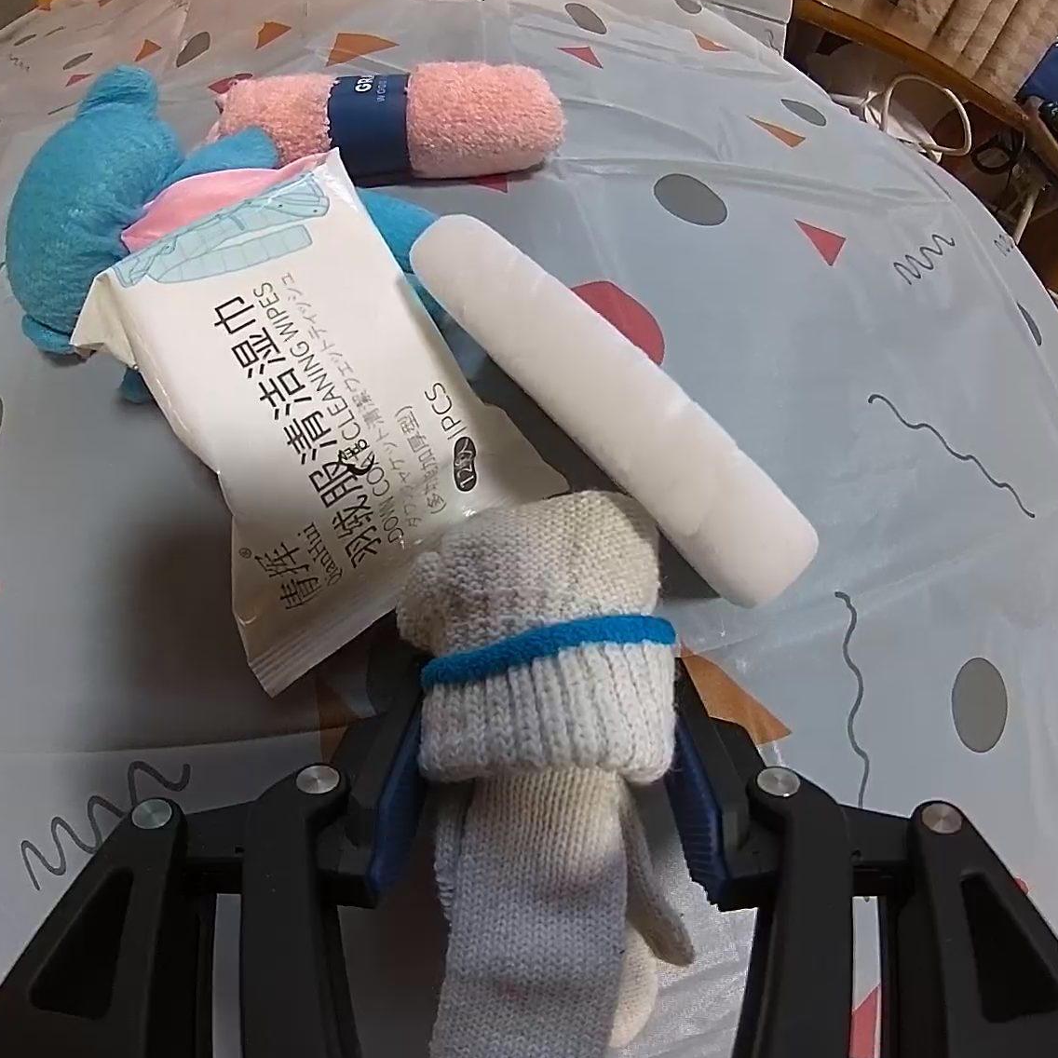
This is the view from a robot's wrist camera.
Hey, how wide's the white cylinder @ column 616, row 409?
My estimate is 2.1 centimetres.
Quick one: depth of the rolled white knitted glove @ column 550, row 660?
The rolled white knitted glove @ column 550, row 660 sits about 9.1 centimetres away.
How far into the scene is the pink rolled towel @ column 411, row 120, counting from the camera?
About 15.2 centimetres.
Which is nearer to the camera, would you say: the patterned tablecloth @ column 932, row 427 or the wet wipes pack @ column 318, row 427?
The wet wipes pack, it seems.
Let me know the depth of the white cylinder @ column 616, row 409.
Somewhere near 10.4 centimetres.
